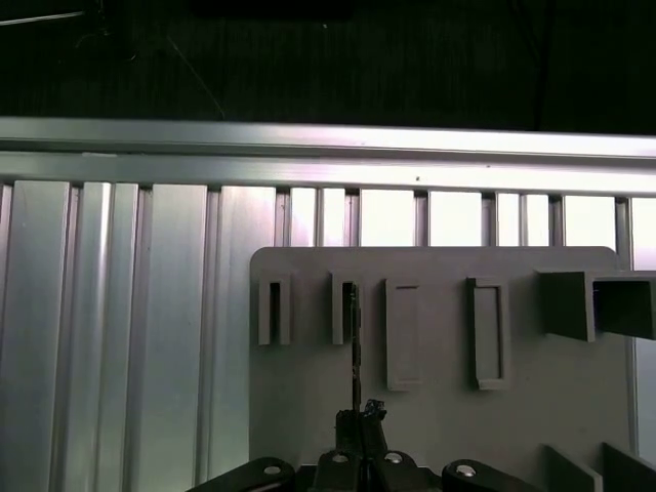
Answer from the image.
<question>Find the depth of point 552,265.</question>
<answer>22.6 cm</answer>
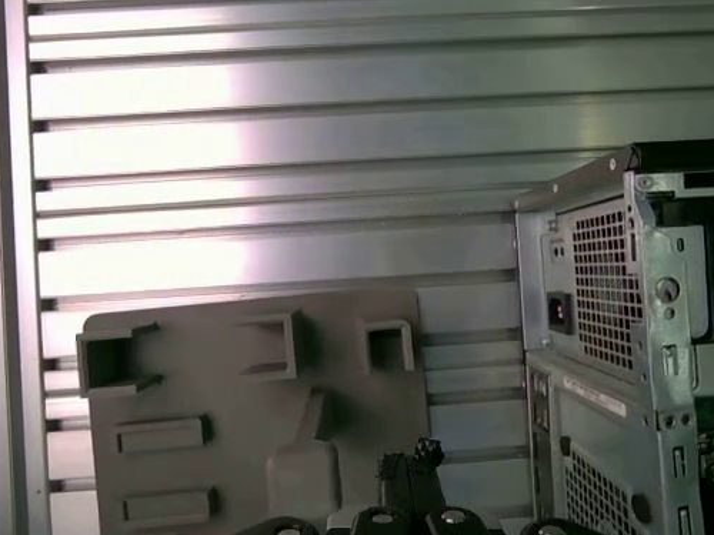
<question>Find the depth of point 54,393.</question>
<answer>37.6 cm</answer>
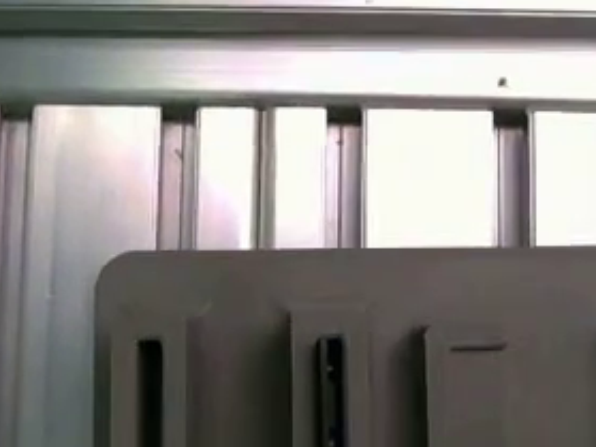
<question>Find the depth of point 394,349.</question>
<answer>19.1 cm</answer>
